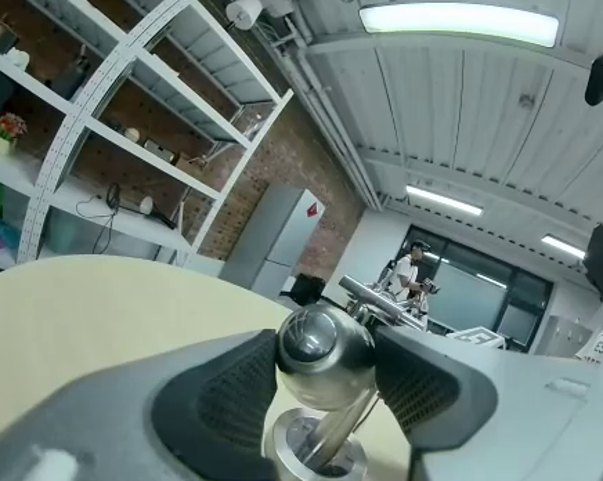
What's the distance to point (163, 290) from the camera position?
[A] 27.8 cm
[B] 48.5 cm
B
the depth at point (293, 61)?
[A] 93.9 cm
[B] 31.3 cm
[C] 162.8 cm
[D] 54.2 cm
C
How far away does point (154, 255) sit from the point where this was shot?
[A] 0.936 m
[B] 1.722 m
B
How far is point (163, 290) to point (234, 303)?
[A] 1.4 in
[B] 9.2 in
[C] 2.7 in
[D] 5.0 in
B
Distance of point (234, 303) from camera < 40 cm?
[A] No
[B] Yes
A
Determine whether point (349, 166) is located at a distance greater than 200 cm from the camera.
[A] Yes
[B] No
A
